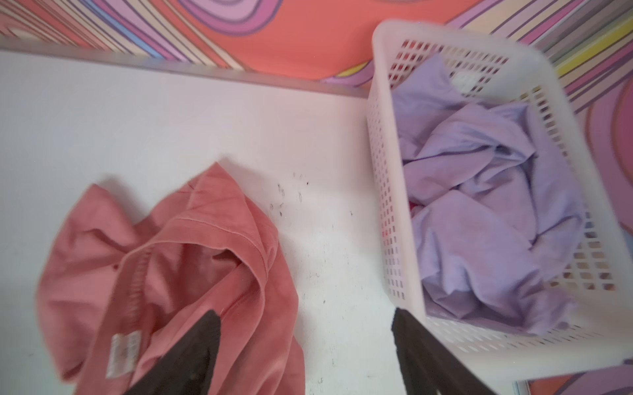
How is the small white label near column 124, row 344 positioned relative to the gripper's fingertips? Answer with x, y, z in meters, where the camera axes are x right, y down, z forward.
-0.136, 0.055, 0.073
